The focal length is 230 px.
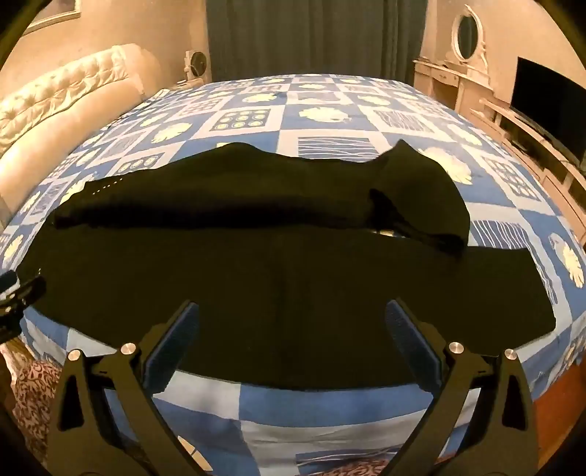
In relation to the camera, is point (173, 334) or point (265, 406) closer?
point (173, 334)

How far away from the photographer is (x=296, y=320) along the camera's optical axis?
0.17 metres

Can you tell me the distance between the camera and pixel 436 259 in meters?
0.22

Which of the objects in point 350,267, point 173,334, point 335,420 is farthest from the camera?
point 350,267

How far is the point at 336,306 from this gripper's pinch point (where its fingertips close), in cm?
6.9

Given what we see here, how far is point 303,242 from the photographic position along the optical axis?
236mm

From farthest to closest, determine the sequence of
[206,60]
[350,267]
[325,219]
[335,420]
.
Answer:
[206,60] → [325,219] → [350,267] → [335,420]

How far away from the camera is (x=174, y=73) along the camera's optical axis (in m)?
1.71

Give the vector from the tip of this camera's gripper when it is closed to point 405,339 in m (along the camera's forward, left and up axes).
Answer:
(-0.040, -0.052, -0.013)

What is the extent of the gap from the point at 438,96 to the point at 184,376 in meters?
2.66

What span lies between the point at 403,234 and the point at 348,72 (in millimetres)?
2889

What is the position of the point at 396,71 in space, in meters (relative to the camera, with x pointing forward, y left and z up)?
(2.104, -1.333, 2.137)

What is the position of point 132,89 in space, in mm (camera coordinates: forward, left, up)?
(999, 1116, 1022)

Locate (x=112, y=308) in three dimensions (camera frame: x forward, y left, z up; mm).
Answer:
(163, 182, -72)

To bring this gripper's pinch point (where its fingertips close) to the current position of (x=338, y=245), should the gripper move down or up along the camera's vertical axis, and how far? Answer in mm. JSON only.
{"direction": "up", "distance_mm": 28}

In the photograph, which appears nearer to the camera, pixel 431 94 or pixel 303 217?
pixel 303 217

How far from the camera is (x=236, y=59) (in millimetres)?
2102

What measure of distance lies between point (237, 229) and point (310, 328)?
0.448 ft

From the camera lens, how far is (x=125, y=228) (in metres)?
0.24

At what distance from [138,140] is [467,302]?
87.6 centimetres

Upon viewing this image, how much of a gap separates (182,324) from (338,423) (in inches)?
4.97

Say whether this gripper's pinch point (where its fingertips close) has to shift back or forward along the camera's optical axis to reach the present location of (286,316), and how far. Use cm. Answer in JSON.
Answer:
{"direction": "forward", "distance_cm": 4.8}

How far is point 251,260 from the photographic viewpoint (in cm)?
21.8

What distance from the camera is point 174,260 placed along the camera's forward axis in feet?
0.69

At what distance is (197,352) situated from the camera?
0.490 ft

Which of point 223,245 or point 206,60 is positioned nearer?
point 223,245

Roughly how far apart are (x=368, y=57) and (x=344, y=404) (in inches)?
124.31
